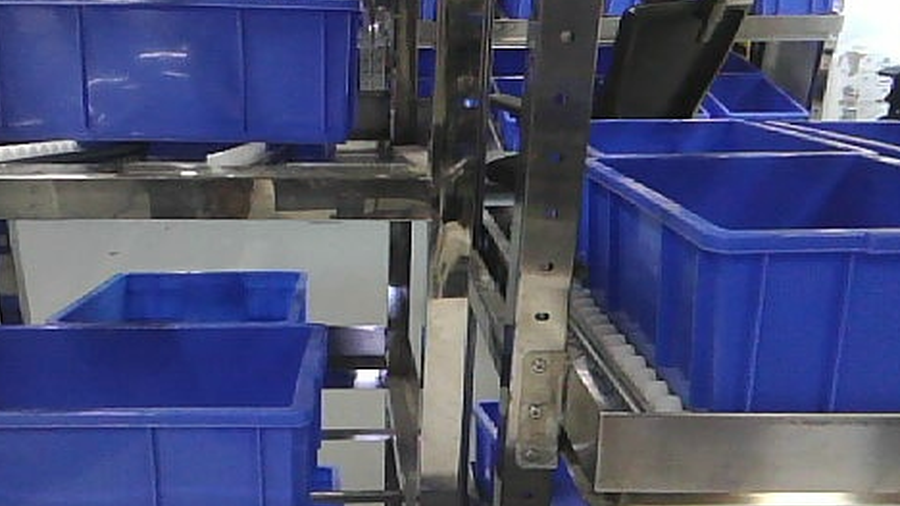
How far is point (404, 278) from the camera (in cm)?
169.8
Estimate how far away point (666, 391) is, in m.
0.870
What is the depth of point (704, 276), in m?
0.766
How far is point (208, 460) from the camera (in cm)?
89.0
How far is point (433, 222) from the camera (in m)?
0.796
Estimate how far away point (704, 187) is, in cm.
117.2
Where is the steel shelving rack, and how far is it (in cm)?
(624, 464), 77.2 cm
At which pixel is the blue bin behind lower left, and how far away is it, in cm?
(177, 295), 161.6 cm
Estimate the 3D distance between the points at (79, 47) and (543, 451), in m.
0.732
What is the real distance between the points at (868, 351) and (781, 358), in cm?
6.6
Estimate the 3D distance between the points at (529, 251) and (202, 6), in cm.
55.6
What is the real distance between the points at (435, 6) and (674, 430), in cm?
38.4
